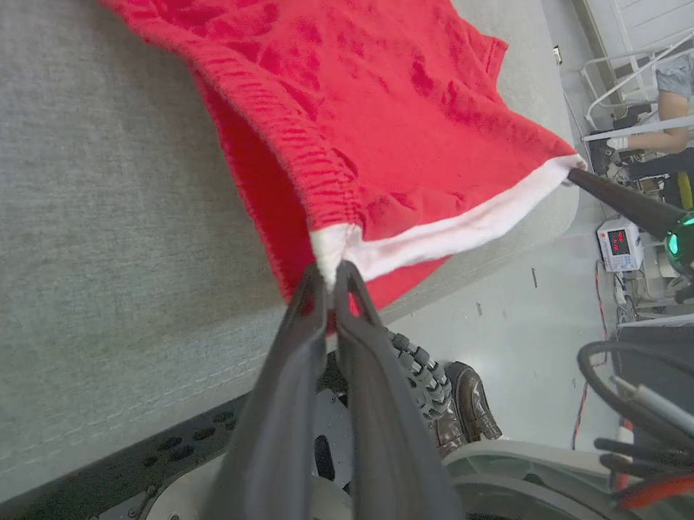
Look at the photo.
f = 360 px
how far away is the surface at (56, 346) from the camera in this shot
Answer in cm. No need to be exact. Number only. 10
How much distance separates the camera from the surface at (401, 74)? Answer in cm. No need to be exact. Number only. 23
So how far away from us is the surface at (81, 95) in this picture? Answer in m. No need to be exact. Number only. 0.10
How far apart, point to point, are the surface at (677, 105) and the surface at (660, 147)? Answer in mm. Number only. 273
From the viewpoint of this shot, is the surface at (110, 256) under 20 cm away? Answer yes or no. Yes.
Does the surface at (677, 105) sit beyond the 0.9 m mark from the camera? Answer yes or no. Yes.
